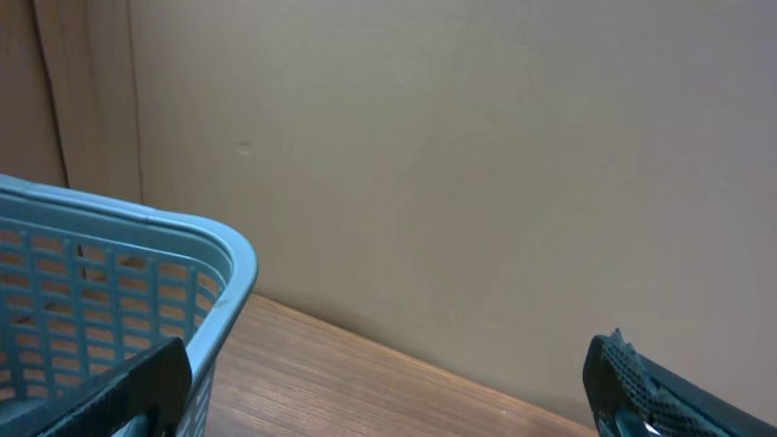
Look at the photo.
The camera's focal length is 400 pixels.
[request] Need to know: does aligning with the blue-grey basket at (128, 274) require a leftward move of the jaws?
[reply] yep
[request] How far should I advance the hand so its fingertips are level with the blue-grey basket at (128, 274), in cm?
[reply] 21 centimetres
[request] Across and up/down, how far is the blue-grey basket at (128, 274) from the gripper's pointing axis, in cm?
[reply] 23 centimetres left, 12 centimetres down
